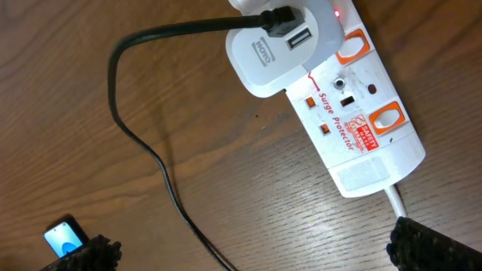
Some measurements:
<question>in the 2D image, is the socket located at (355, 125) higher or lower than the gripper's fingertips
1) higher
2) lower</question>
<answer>1</answer>
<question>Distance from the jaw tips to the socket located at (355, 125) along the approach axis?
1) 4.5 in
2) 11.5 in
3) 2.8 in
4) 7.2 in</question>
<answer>1</answer>
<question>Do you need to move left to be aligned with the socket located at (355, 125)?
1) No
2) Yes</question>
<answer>1</answer>
